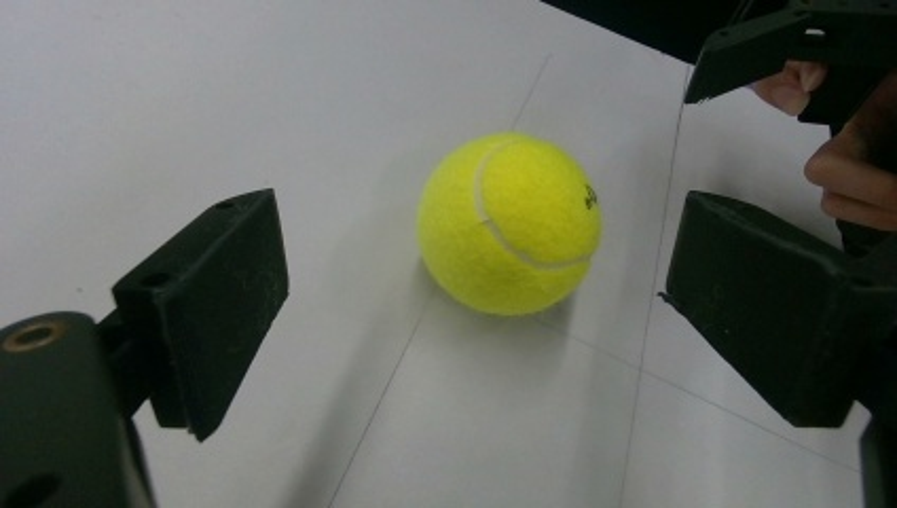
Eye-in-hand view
viewer distance to the fuzzy yellow tennis ball (cm): 14.3
width across the fuzzy yellow tennis ball (cm): 6.2
